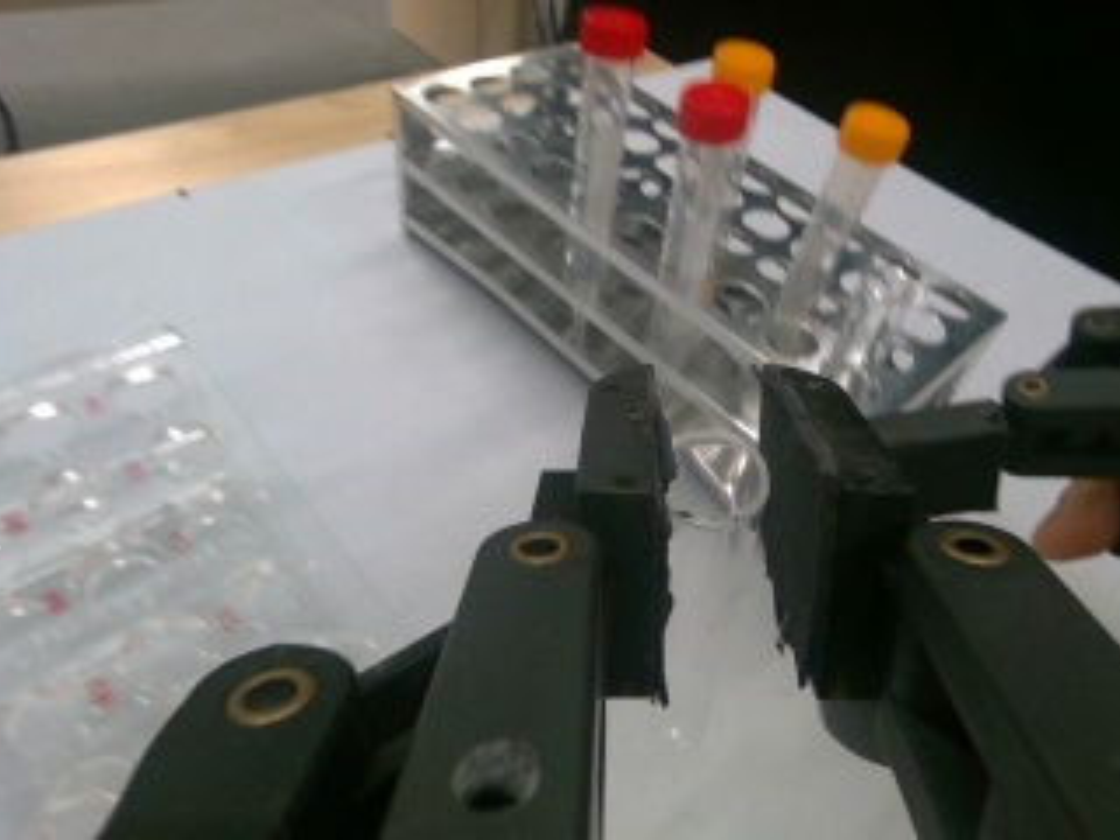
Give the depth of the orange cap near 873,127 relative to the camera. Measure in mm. 239 mm
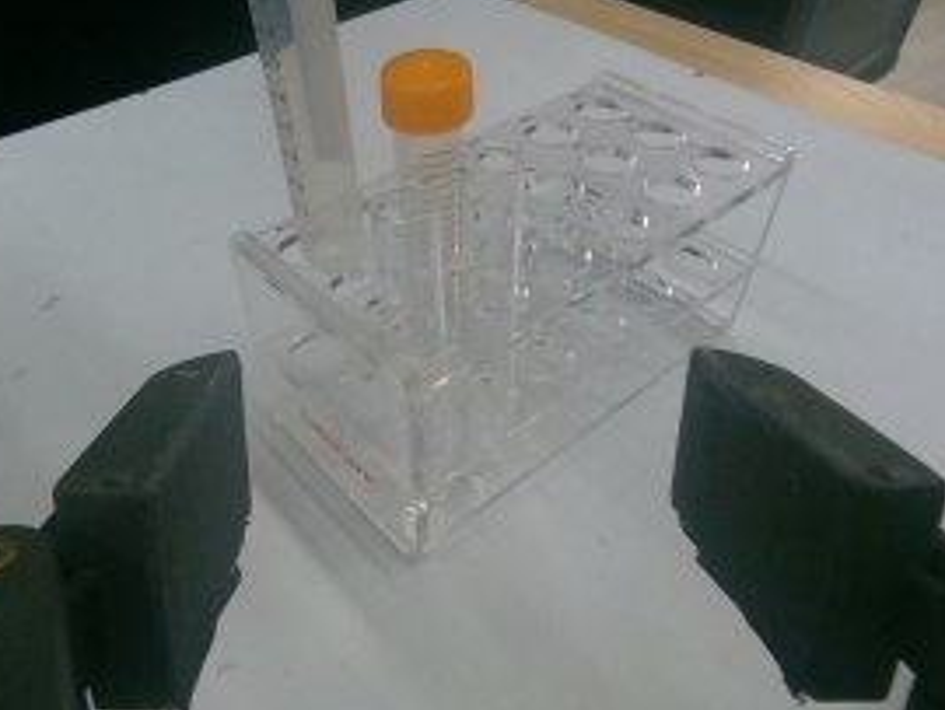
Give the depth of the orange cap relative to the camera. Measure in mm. 164 mm
